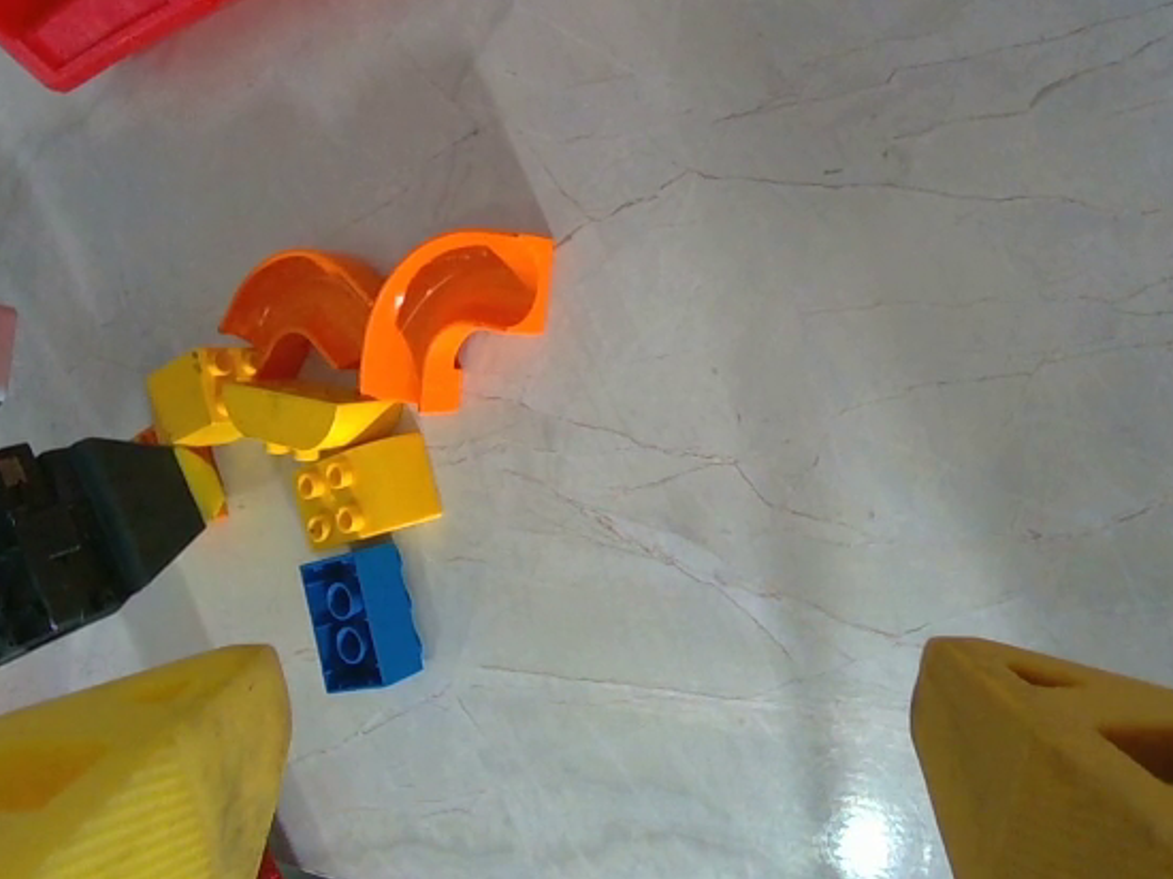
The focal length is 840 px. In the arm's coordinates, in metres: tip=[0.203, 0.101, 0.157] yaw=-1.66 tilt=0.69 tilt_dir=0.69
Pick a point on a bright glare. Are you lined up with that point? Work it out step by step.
Bright glare: pixel (862, 843)
Where the gripper would land if lowered vertically: (882, 509)
Offset right in the image: about -0.008 m
Offset up in the image: about -0.092 m
Image right, in the arm's axes = (cos(yaw), sin(yaw)) = (cos(-1.66), sin(-1.66)) = (-0.089, -0.996)
Image up, in the arm's axes = (-sin(yaw), cos(yaw)) = (0.996, -0.089)
Move = offset right * image right + offset up * image up = -0.008 * (-0.089, -0.996) + (-0.092) * (0.996, -0.089) = (-0.091, 0.016) m
Target = tip + move = (0.203, 0.101) + (-0.091, 0.016) = (0.112, 0.117) m
Distance to move = sqrt((-0.091)^2 + 0.016^2) = 0.092 m
Lined up (within 0.02 m)? 0.092 >= 0.02, so no
